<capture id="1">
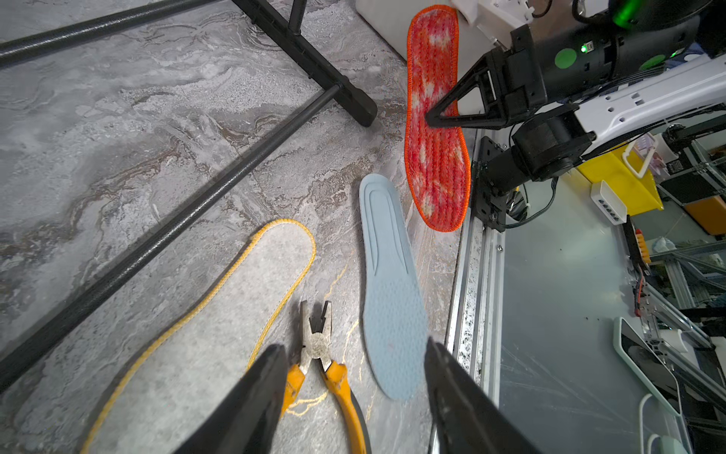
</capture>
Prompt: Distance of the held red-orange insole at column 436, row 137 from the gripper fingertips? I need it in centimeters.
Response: 24.8 centimeters

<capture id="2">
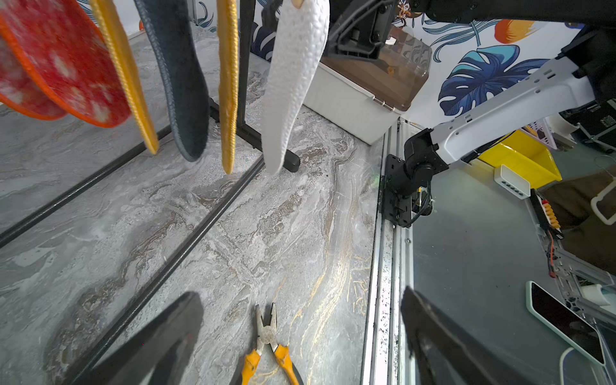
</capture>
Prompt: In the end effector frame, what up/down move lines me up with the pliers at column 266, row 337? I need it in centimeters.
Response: 22.7 centimeters down

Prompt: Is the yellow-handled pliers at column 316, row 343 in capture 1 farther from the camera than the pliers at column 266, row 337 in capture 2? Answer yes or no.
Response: No

